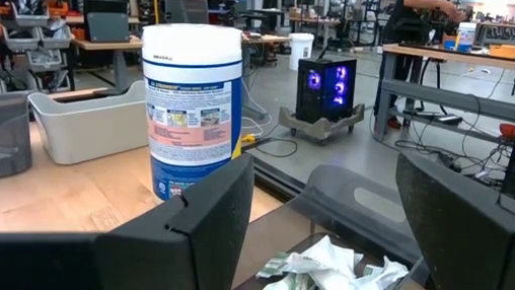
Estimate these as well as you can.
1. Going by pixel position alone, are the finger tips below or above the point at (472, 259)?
above
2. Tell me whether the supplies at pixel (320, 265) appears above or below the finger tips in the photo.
below
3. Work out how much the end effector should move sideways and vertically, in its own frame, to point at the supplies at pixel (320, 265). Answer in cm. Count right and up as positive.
[1.4, -16.6]
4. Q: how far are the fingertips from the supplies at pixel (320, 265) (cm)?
20.4
